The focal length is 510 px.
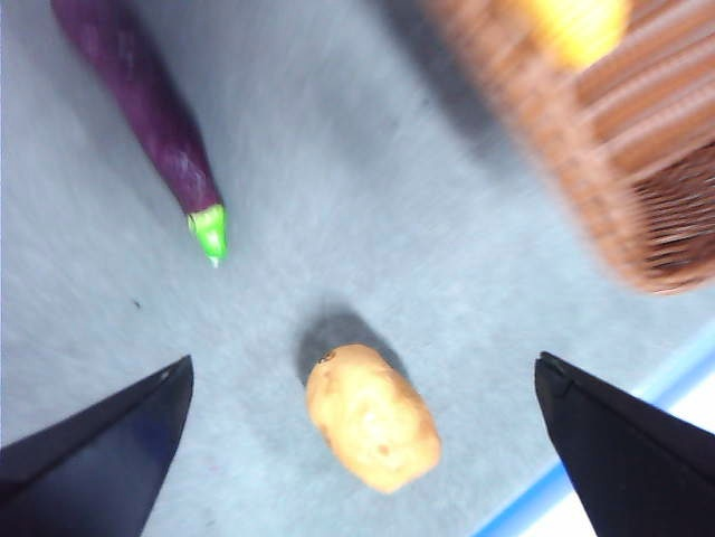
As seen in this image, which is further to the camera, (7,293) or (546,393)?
(7,293)

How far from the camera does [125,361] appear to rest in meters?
0.303

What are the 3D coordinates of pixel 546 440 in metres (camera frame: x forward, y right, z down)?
(0.355, 0.126, 0.119)

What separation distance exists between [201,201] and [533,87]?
18.2 cm

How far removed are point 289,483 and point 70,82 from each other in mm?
275

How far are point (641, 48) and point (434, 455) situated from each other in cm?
26.2

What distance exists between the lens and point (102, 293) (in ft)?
0.985

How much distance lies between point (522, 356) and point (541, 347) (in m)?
0.015

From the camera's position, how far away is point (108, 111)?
11.78 inches

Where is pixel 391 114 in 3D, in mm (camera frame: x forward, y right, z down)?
(329, 17, -100)

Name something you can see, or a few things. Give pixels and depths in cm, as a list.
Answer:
- eggplant (144,111): 27.0 cm
- blue strip (534,500): 35.3 cm
- potato (372,417): 27.2 cm

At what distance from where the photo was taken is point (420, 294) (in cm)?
33.6

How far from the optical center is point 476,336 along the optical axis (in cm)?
34.4

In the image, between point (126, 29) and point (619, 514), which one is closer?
point (619, 514)

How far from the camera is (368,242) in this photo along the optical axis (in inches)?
12.96

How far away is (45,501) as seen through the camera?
3.05 inches

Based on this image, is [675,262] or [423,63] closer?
[675,262]

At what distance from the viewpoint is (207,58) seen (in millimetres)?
308
